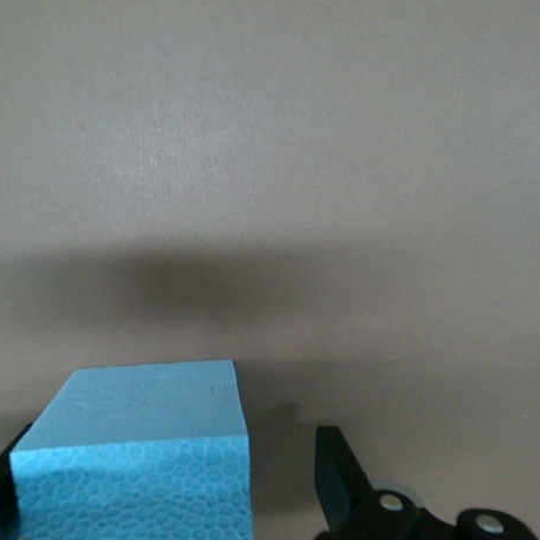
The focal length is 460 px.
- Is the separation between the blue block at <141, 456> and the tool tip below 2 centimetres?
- no
